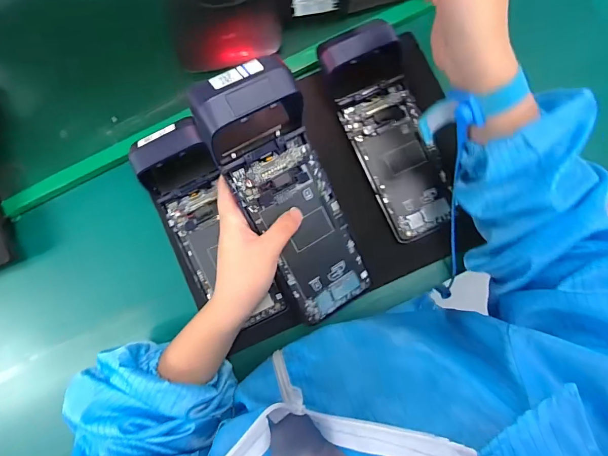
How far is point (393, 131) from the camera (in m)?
0.354
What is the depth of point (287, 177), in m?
0.289
